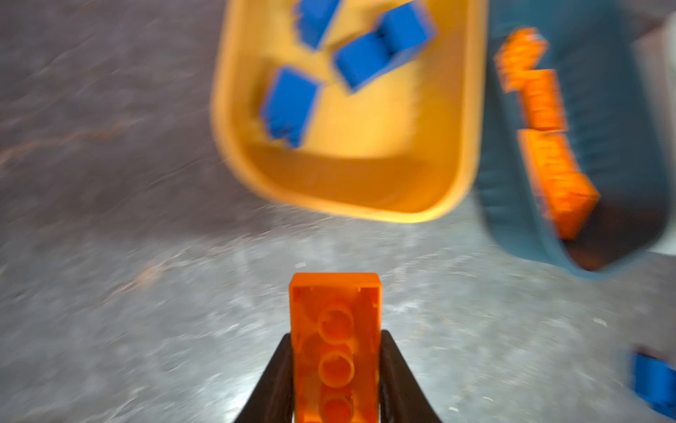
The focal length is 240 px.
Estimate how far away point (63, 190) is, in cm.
16.3
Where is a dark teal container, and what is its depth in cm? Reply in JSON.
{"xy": [613, 138], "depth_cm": 24.0}
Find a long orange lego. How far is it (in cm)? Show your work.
Pixel: (336, 301)
Edge pixels: (292, 348), (379, 348)
Size in pixels = 379 - 292 = 87 px
Real size ~ 3.0 cm
Depth = focal length * real size / size in pixels = 240 * 3.0 / 87 = 8.3 cm
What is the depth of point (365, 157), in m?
0.213
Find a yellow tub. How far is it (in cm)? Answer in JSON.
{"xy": [386, 160], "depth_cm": 21.8}
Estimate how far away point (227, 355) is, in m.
0.178
